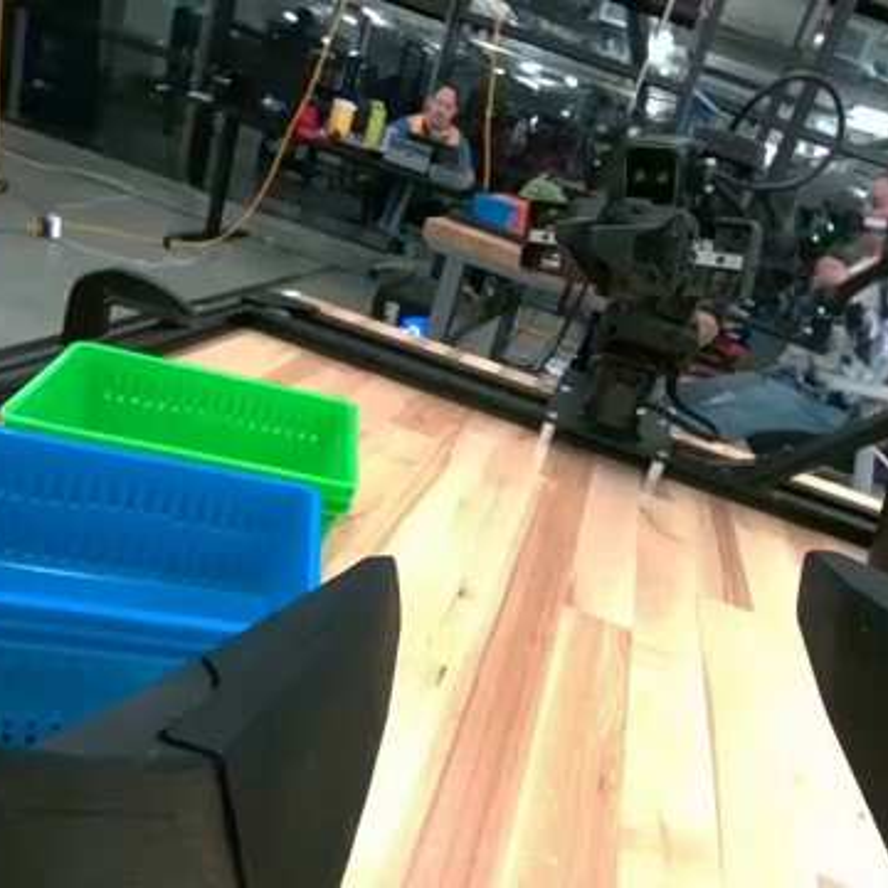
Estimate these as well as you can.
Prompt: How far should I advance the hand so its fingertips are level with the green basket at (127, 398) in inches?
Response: Estimated 12.6 in.

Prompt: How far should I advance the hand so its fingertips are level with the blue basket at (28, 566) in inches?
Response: Estimated 7.8 in.

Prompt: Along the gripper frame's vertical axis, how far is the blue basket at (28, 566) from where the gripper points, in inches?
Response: The gripper's vertical error to the blue basket at (28, 566), expressed in its own frame, is 4.0 in down.

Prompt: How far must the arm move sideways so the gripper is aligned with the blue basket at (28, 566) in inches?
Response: For the blue basket at (28, 566): 8.6 in to the left.

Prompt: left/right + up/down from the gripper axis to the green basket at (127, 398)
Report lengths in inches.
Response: The sideways and vertical offset from the gripper's axis to the green basket at (127, 398) is 9.0 in to the left and 2.6 in down.

